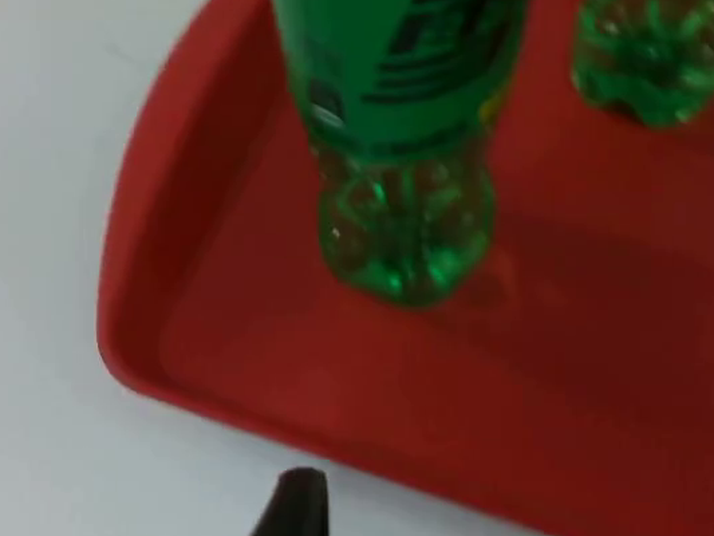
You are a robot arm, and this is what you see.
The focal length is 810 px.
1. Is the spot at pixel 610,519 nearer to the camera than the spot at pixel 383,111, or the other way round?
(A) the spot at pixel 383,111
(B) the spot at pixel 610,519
A
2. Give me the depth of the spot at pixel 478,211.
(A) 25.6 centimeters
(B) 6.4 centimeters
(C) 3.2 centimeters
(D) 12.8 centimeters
A
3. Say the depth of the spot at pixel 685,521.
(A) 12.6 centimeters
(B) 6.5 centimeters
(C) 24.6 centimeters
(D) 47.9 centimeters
C
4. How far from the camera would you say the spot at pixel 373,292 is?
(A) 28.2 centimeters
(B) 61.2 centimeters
A
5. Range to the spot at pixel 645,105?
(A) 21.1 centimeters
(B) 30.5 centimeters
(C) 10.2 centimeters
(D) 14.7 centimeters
B
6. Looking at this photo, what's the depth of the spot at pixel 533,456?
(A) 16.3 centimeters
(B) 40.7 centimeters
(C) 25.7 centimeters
C
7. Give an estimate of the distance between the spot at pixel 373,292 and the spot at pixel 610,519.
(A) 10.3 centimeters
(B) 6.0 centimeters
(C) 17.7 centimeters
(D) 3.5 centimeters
A
